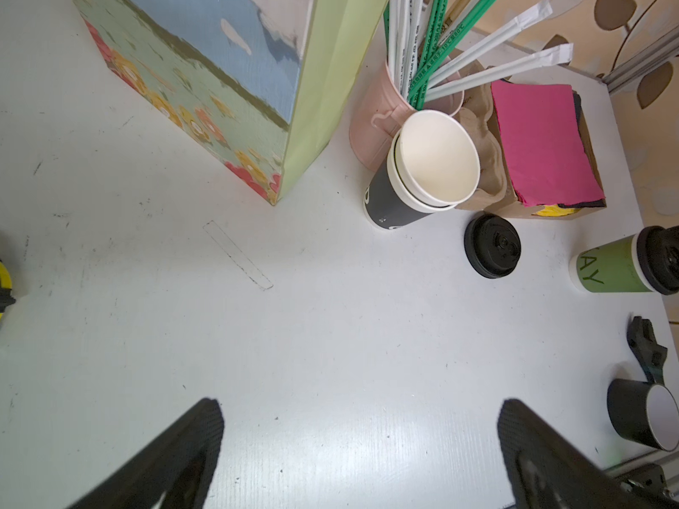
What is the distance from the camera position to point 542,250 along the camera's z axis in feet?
1.46

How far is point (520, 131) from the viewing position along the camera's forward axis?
41.0 cm

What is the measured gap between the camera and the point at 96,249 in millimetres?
278

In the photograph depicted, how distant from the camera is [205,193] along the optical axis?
315mm

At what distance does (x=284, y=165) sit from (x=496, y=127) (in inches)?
12.84

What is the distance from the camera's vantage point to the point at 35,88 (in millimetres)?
293

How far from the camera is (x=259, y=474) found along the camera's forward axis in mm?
274

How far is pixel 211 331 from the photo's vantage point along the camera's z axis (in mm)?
289

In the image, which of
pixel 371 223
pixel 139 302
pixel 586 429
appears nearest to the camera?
pixel 139 302

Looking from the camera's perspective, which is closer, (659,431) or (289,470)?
(289,470)

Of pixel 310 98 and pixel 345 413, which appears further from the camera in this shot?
pixel 345 413

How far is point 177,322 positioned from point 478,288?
369 millimetres

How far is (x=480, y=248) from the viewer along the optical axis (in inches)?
14.99

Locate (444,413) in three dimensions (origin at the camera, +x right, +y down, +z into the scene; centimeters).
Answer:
(13.0, 18.2, 33.7)

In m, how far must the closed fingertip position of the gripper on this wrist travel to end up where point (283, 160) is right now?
0.20

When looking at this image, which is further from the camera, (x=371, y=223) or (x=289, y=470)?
(x=371, y=223)

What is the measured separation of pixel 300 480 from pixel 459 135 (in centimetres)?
35.3

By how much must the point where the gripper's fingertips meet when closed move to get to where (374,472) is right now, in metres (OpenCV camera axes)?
(0.031, 0.167, 0.208)

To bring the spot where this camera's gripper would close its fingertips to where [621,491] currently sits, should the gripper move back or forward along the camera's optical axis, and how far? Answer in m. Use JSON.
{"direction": "back", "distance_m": 0.039}

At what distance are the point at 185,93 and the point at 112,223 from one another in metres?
0.13

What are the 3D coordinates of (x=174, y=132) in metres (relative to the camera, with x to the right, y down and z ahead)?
(-0.175, -0.122, 0.320)

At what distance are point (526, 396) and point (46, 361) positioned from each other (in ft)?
1.72

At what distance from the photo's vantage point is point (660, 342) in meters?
0.49

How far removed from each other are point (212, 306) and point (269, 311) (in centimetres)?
5.4

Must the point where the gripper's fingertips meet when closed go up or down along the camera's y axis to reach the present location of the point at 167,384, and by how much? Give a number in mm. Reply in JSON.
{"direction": "down", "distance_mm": 59}

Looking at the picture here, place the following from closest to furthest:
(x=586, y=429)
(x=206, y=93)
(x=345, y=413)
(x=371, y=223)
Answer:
(x=206, y=93), (x=345, y=413), (x=371, y=223), (x=586, y=429)

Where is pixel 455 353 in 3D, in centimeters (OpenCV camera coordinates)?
(15.2, 12.1, 35.8)
